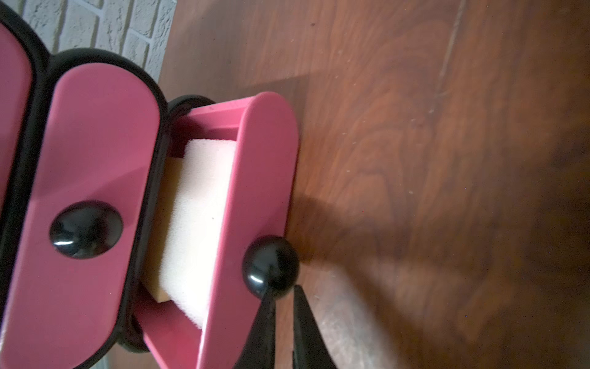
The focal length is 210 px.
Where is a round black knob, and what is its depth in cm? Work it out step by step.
Location: (87, 227)
Opposite edges: (73, 204), (98, 254)
Size in pixels = √((98 − 73)² + (254 − 204)²) = 56 px
Real size ≈ 2.9 cm
Depth = focal length × real size / size in pixels = 210 × 2.9 / 56 = 10.9 cm
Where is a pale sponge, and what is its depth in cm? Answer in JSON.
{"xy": [191, 242], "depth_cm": 14.2}
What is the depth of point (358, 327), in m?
0.098
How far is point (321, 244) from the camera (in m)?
0.118
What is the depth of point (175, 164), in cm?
16.9
